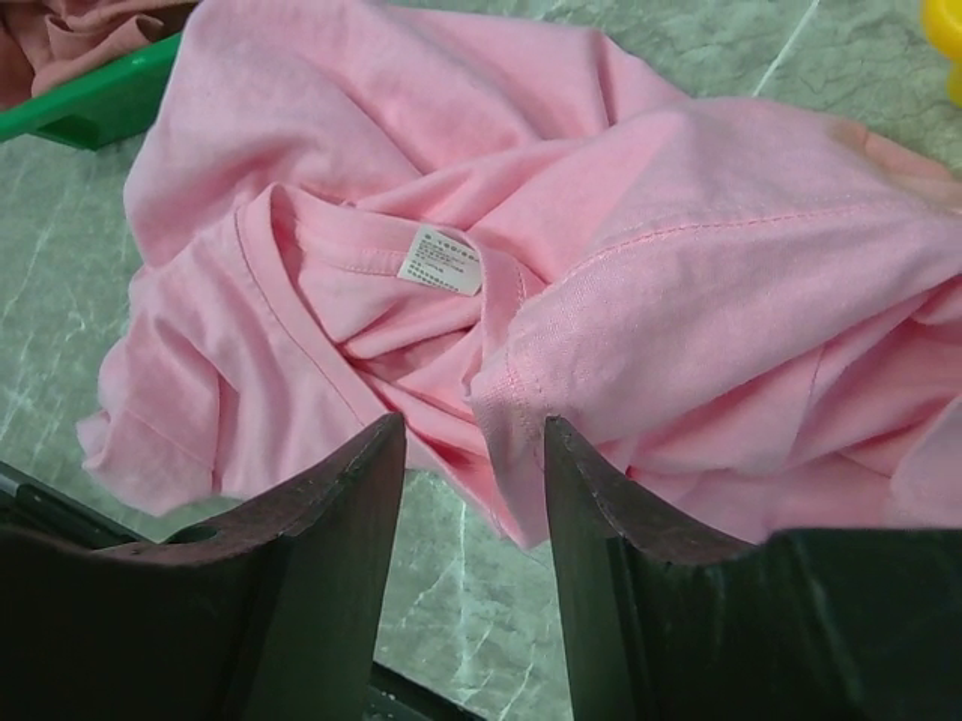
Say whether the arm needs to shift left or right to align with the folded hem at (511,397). right
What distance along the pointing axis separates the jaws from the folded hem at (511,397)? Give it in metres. 0.011
